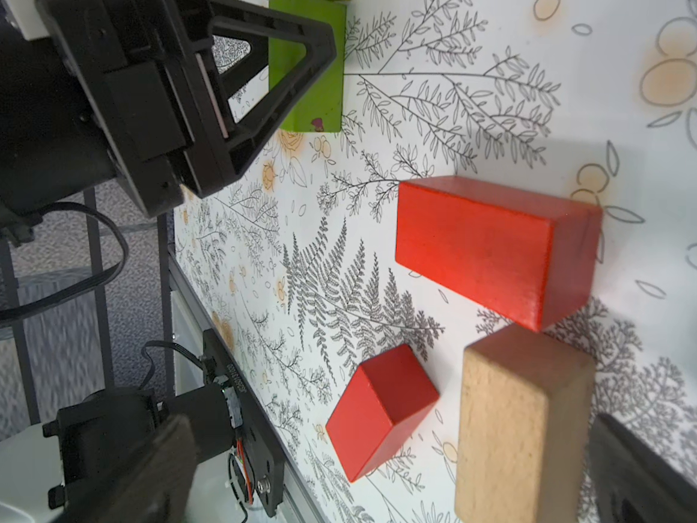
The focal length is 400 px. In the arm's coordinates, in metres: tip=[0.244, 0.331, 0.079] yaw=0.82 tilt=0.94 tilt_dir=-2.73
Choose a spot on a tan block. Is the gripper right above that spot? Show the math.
Tan block: at (529, 377)
Going straight down, the gripper lands at: (493, 377)
Offset right in the picture ≈ 0.010 m
Offset up in the picture ≈ 0.004 m
Picture right, in the arm's axes = (cos(yaw), sin(yaw)) = (cos(0.82), sin(0.82)) = (0.682, 0.731)
Picture up, in the arm's axes = (-sin(yaw), cos(yaw)) = (-0.731, 0.682)
Move = offset right × picture right + offset up × picture up = 0.010 × (0.682, 0.731) + 0.004 × (-0.731, 0.682) = (0.004, 0.010) m
New position = tip + move = (0.244, 0.331) + (0.004, 0.010) = (0.248, 0.341) m
Length of the move = √(0.004² + 0.010²) = 0.011 m
Lined up (within 0.02 m)? 0.011 < 0.02, so yes
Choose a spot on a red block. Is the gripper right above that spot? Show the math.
Red block: at (500, 242)
Going straight down, the gripper lands at: (493, 377)
Offset right in the picture ≈ 0.001 m
Offset up in the picture ≈ 0.040 m
Picture right, in the arm's axes = (cos(yaw), sin(yaw)) = (cos(0.82), sin(0.82)) = (0.682, 0.731)
Picture up, in the arm's axes = (-sin(yaw), cos(yaw)) = (-0.731, 0.682)
Move = offset right × picture right + offset up × picture up = 0.001 × (0.682, 0.731) + 0.040 × (-0.731, 0.682) = (-0.029, 0.028) m
New position = tip + move = (0.244, 0.331) + (-0.029, 0.028) = (0.215, 0.359) m
Length of the move = √((-0.029)² + 0.028²) = 0.040 m
Lined up (within 0.02 m)? 0.040 ≥ 0.02, so no
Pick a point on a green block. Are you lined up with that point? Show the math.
Green block: at (316, 115)
Going straight down, the gripper lands at: (493, 377)
Offset right in the picture ≈ -0.123 m
Offset up in the picture ≈ 0.079 m
Picture right, in the arm's axes = (cos(yaw), sin(yaw)) = (cos(0.82), sin(0.82)) = (0.682, 0.731)
Picture up, in the arm's axes = (-sin(yaw), cos(yaw)) = (-0.731, 0.682)
Move = offset right × picture right + offset up × picture up = -0.123 × (0.682, 0.731) + 0.079 × (-0.731, 0.682) = (-0.142, -0.036) m
New position = tip + move = (0.244, 0.331) + (-0.142, -0.036) = (0.102, 0.295) m
Length of the move = √((-0.142)² + (-0.036)²) = 0.146 m
Lined up (within 0.02 m)? 0.146 ≥ 0.02, so no
